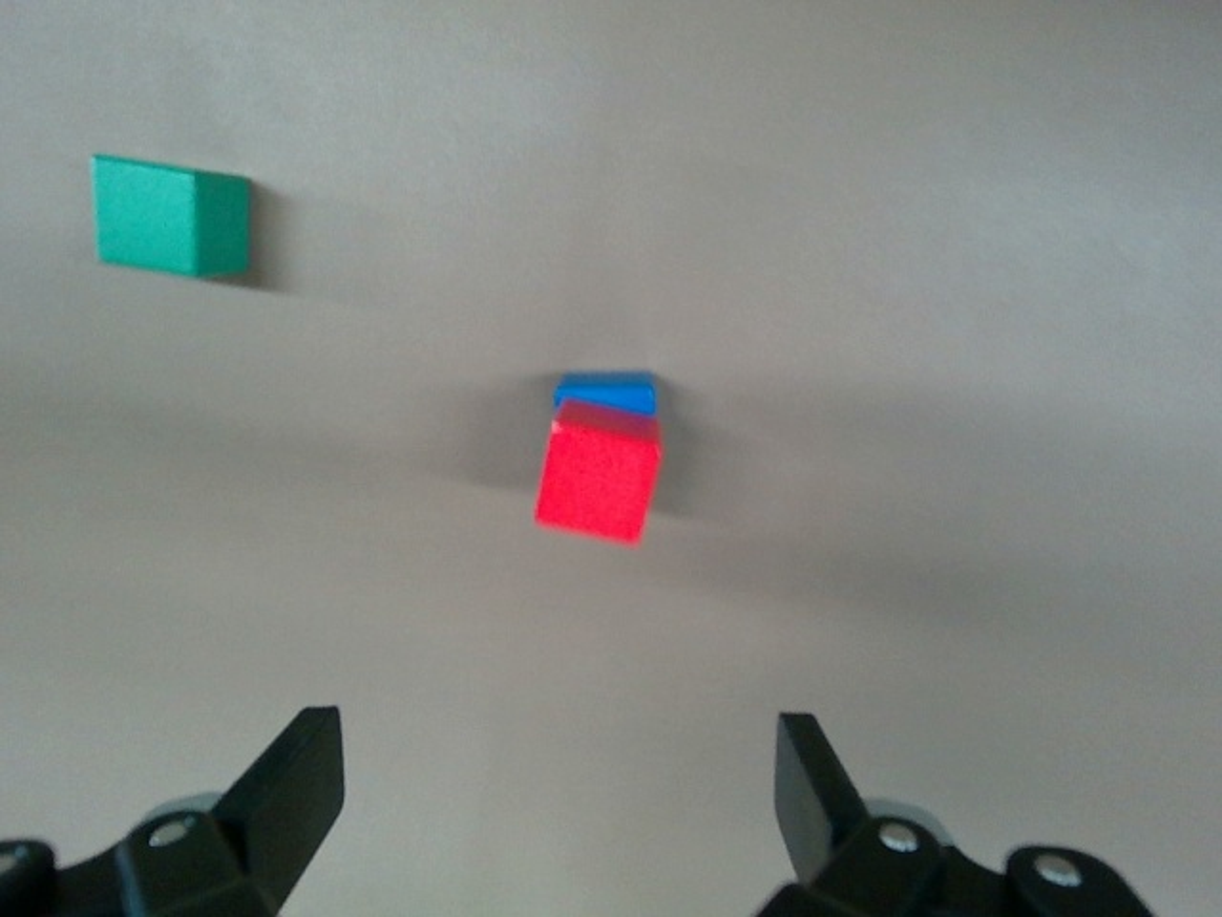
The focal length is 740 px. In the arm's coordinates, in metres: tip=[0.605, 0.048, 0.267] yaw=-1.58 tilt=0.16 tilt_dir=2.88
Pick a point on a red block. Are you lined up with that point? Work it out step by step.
Red block: pixel (604, 449)
Where the gripper would land: (603, 491)
Gap right in the picture ≈ 0.001 m
Gap up in the picture ≈ 0.019 m
Picture right, in the arm's axes = (cos(yaw), sin(yaw)) = (cos(-1.58), sin(-1.58)) = (-0.009, -1.000)
Picture up, in the arm's axes = (-sin(yaw), cos(yaw)) = (1.000, -0.009)
Move = gap right × picture right + gap up × picture up = 0.001 × (-0.009, -1.000) + 0.019 × (1.000, -0.009) = (0.019, -0.001) m
New position = tip + move = (0.605, 0.048) + (0.019, -0.001) = (0.624, 0.047) m
Distance to move = √(0.019² + (-0.001)²) = 0.019 m
Lined up (within 0.02 m)? 0.019 < 0.02, so yes
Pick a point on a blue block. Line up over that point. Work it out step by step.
Blue block: pixel (613, 390)
Where the gripper would land: (603, 491)
Gap right in the picture ≈ 0.004 m
Gap up in the picture ≈ 0.036 m
Picture right, in the arm's axes = (cos(yaw), sin(yaw)) = (cos(-1.58), sin(-1.58)) = (-0.009, -1.000)
Picture up, in the arm's axes = (-sin(yaw), cos(yaw)) = (1.000, -0.009)
Move = gap right × picture right + gap up × picture up = 0.004 × (-0.009, -1.000) + 0.036 × (1.000, -0.009) = (0.036, -0.004) m
New position = tip + move = (0.605, 0.048) + (0.036, -0.004) = (0.641, 0.044) m
Distance to move = √(0.036² + (-0.004)²) = 0.036 m
Already lined up (within 0.02 m)? 0.036 ≥ 0.02, so no
